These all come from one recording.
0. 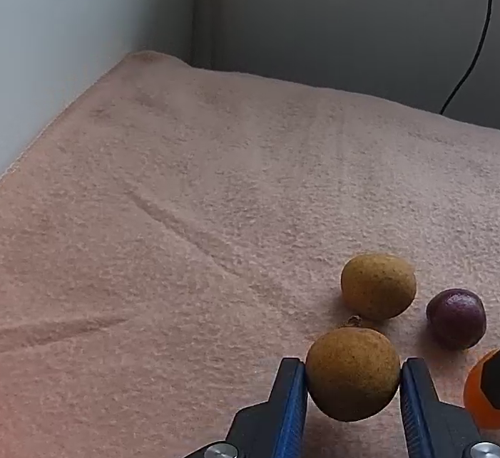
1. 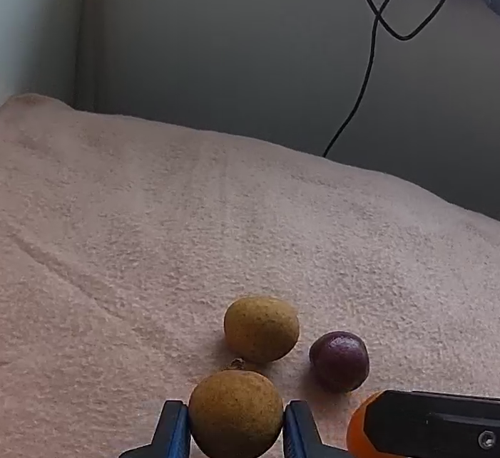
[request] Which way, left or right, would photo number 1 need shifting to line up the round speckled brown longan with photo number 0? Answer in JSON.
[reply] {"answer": "right"}
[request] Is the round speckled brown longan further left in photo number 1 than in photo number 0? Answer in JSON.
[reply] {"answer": "yes"}
